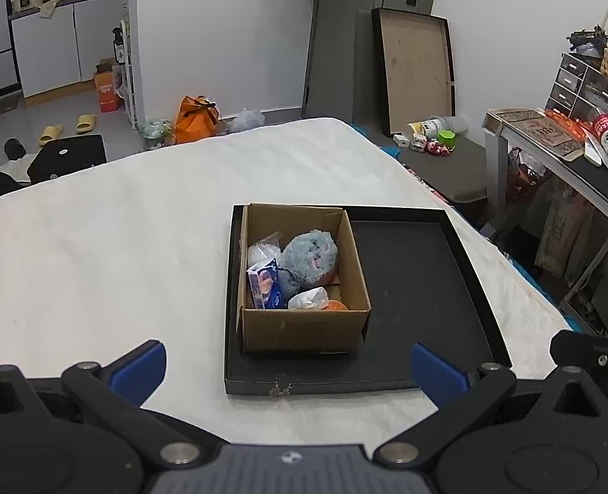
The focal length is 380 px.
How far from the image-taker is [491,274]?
2.042 feet

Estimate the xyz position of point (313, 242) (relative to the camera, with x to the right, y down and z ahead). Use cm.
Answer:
(1.3, -0.6, 53.2)

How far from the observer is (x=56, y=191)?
68.1 cm

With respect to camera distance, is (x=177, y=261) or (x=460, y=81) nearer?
(x=177, y=261)

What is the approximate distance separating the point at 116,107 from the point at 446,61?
1876mm

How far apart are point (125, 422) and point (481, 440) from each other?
70 millimetres

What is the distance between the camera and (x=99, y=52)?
7.052ft

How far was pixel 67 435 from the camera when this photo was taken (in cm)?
5.4

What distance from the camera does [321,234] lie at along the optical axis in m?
0.546

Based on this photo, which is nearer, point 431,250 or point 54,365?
point 54,365

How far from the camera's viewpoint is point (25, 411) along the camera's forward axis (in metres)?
0.057

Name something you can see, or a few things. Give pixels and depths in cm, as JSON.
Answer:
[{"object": "brown cardboard box", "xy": [304, 326], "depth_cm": 42.0}, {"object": "shallow black tray", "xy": [420, 301], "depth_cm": 56.7}, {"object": "white bed cover", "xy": [68, 271], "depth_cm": 53.2}, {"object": "blue tissue pack", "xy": [265, 284], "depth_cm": 45.5}, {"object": "grey-blue plush toy", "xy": [310, 257], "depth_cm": 51.8}]

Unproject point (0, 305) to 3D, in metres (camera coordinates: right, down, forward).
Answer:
(-0.494, 0.095, 0.459)

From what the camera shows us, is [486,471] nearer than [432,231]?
Yes

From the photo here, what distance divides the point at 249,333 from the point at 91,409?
365 millimetres

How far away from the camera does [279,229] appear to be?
1.842 feet

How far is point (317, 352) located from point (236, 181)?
42.9cm

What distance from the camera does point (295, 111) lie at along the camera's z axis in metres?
2.034
